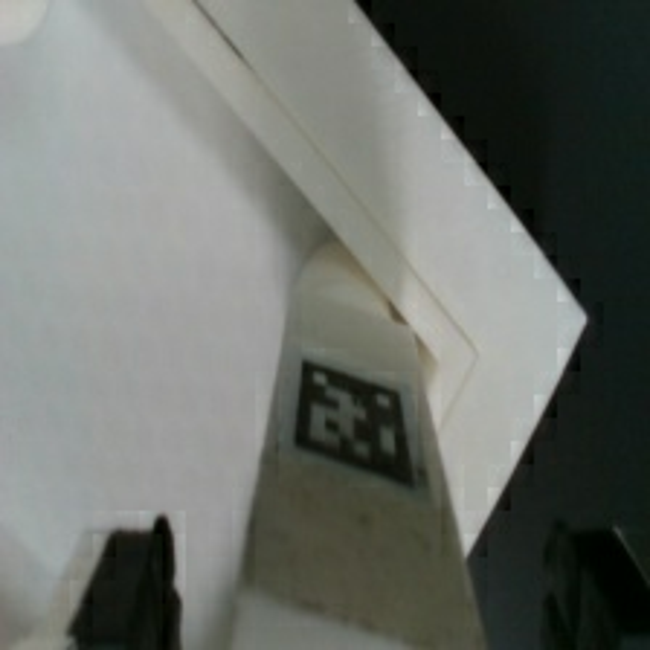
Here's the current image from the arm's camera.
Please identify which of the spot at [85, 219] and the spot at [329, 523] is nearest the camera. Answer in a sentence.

Comparing the spot at [85, 219] and the spot at [329, 523], the smaller distance from the camera belongs to the spot at [329, 523].

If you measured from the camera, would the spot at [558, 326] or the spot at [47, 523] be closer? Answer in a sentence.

Of the spot at [47, 523] and the spot at [558, 326], the one nearer the lens is the spot at [558, 326].

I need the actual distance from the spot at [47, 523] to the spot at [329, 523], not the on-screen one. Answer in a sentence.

The distance separating the spot at [47, 523] and the spot at [329, 523] is roughly 14.1cm.

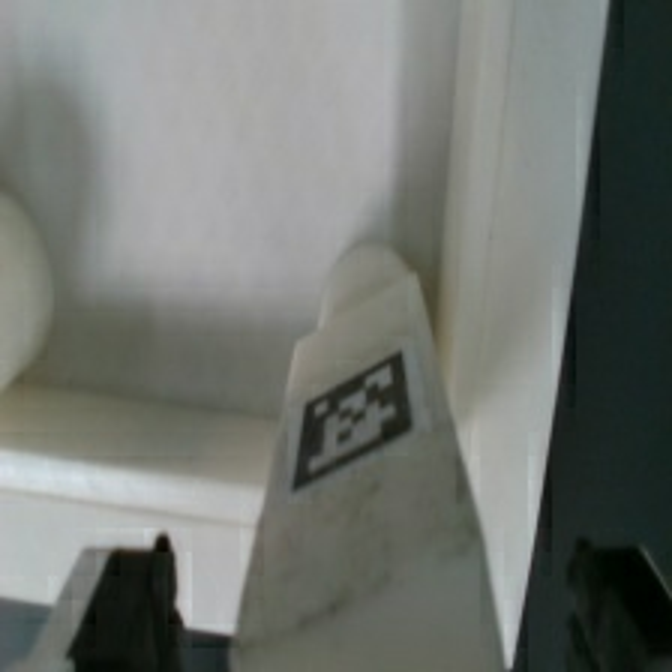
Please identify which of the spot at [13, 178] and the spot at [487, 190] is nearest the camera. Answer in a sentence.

Comparing the spot at [13, 178] and the spot at [487, 190], the smaller distance from the camera belongs to the spot at [487, 190].

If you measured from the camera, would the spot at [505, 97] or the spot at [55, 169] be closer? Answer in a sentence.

Of the spot at [55, 169] and the spot at [505, 97], the one nearer the lens is the spot at [505, 97].

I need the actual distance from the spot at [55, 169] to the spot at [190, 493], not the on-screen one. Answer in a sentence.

The distance separating the spot at [55, 169] and the spot at [190, 493] is roughly 6.9cm.

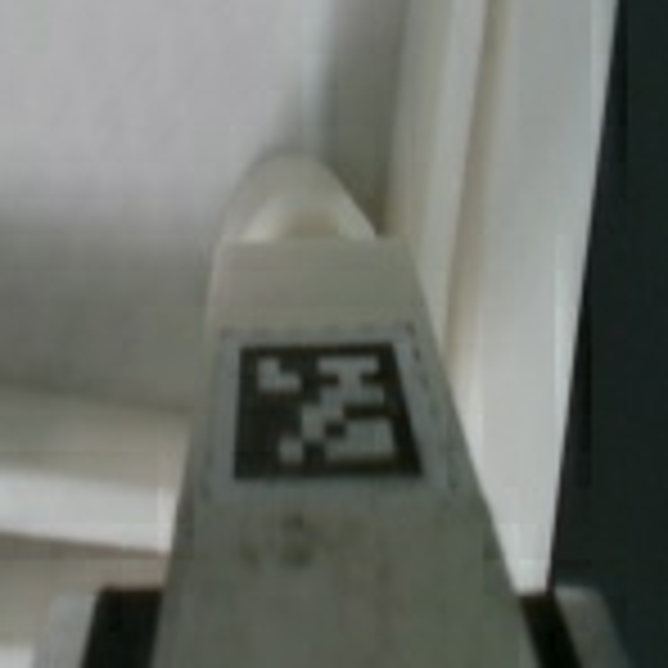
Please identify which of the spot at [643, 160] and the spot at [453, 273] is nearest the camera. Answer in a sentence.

Comparing the spot at [643, 160] and the spot at [453, 273], the smaller distance from the camera belongs to the spot at [453, 273].

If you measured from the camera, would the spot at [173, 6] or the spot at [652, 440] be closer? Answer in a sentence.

Of the spot at [652, 440] and the spot at [173, 6], the one nearer the lens is the spot at [173, 6].

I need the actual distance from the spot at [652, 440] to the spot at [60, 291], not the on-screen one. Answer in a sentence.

The distance separating the spot at [652, 440] and the spot at [60, 291] is roughly 14.2cm.

